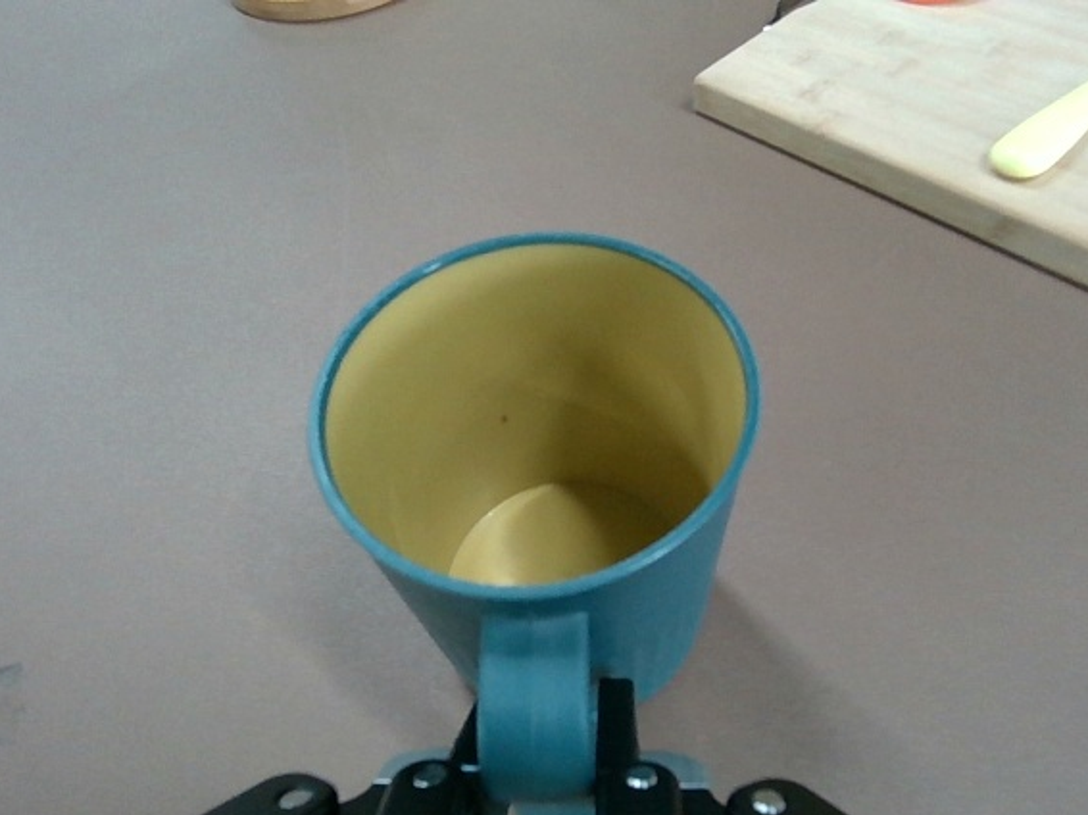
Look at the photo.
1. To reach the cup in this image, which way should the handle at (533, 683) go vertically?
Up.
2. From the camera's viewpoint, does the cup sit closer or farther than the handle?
Farther.
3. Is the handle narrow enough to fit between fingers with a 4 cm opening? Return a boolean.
True
